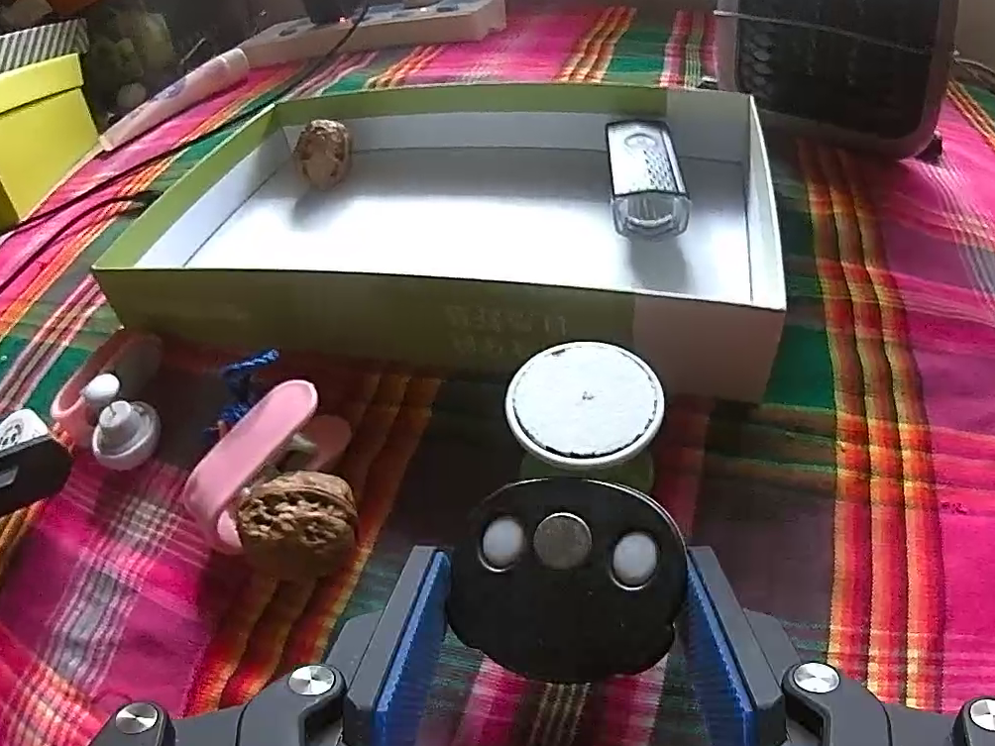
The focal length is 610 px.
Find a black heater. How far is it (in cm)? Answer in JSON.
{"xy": [840, 18], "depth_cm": 21.0}
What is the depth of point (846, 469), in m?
0.149
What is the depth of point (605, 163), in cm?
25.4
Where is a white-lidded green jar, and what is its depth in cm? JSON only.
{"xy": [586, 411], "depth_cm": 12.9}
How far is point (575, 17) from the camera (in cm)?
45.1
